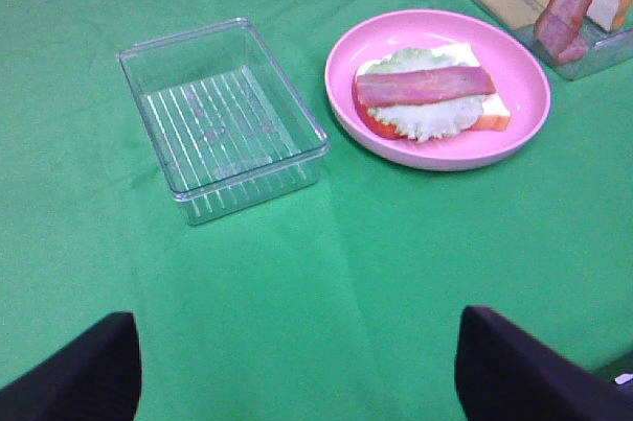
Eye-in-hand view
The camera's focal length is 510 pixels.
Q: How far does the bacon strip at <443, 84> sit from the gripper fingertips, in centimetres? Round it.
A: 42 cm in a straight line.
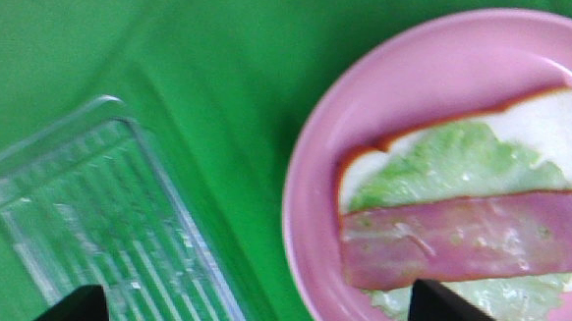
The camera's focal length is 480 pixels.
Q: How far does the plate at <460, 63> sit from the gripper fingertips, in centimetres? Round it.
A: 20 cm in a straight line.
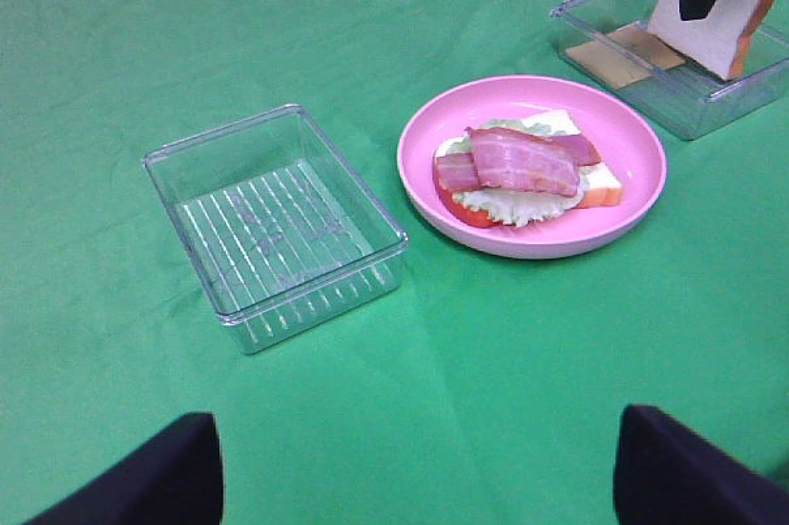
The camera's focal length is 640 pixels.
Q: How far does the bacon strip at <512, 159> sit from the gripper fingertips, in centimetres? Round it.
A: 38 cm in a straight line.
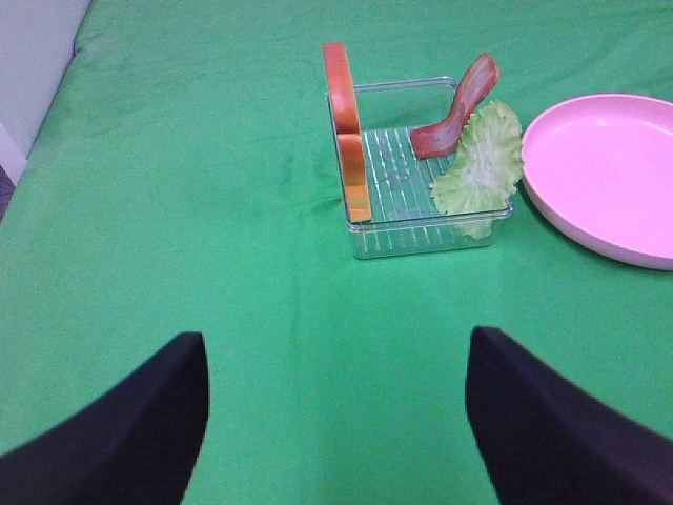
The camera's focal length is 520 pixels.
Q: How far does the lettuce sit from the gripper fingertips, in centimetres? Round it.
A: 36 cm in a straight line.
